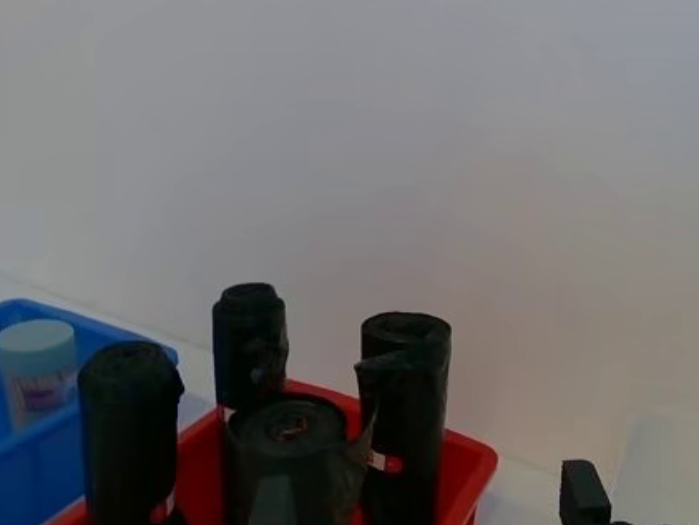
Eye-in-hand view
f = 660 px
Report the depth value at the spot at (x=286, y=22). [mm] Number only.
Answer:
495
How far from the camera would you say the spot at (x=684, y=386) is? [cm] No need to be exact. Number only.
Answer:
41
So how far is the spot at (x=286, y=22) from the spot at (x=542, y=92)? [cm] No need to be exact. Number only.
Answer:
20
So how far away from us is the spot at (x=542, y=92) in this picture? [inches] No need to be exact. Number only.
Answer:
16
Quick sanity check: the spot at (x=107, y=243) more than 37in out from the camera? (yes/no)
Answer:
No
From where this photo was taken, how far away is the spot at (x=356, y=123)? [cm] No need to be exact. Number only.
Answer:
49
